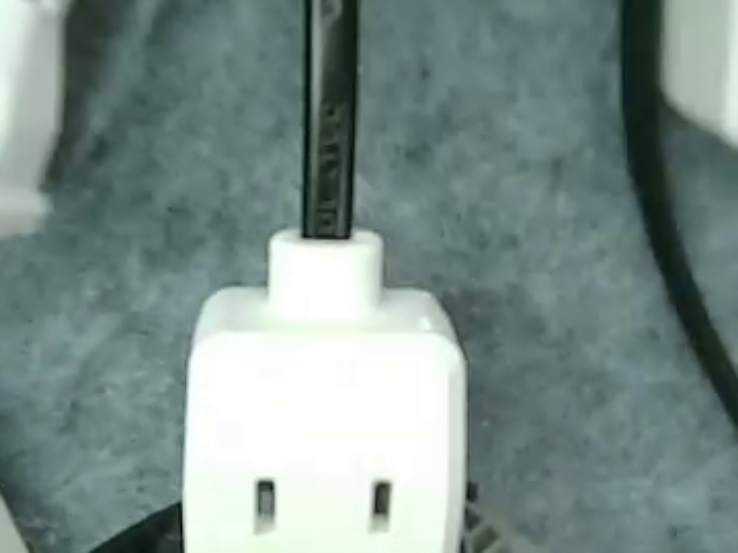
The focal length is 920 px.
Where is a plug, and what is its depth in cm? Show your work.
Position in the image: (324, 394)
Edges: (186, 471), (464, 480)
Apparent size = √((464 − 186)² + (480 − 471)²) = 278 px
Real size ≈ 3.0 cm
Depth = focal length × real size ÷ apparent size = 920 × 3.0 ÷ 278 = 9.9 cm
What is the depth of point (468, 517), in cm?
11.5
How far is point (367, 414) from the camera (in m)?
0.098
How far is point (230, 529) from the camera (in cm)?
10.4
